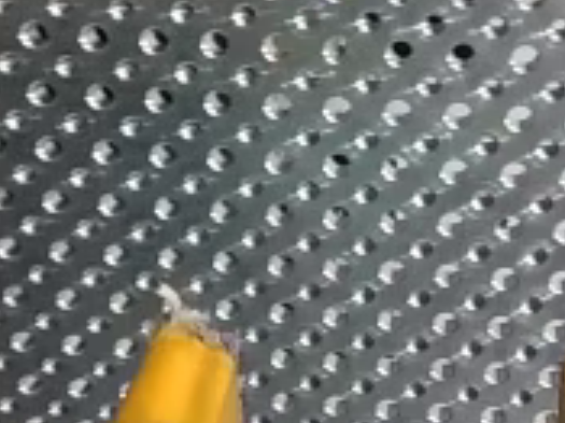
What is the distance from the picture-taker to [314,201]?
337mm

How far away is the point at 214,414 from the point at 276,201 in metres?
0.217

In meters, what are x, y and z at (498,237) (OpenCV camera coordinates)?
(0.075, 0.009, 0.330)

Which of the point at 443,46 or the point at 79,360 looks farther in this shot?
the point at 79,360

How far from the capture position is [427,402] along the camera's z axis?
0.364 metres

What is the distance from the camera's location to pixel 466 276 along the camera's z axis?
339 mm

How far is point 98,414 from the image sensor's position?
1.296ft

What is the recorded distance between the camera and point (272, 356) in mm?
369

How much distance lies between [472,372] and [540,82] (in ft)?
0.375

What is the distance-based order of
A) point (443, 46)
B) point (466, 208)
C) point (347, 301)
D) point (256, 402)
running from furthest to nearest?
point (256, 402) → point (347, 301) → point (466, 208) → point (443, 46)

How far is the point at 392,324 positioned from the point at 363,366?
0.069 feet

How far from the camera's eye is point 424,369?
1.177ft

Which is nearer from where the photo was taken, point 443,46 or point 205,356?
point 205,356

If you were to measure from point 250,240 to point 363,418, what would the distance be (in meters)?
0.084

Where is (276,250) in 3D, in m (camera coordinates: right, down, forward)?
(-0.002, 0.014, 0.348)

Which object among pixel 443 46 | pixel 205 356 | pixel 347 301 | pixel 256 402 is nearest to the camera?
pixel 205 356

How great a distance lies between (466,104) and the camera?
31.3 centimetres

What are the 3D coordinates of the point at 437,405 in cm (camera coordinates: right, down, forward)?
(5.9, 7.4, 36.4)

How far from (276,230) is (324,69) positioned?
6.2 cm

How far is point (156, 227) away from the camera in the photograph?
35.5 centimetres

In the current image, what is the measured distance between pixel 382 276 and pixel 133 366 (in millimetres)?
105

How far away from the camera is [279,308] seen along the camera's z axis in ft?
1.186
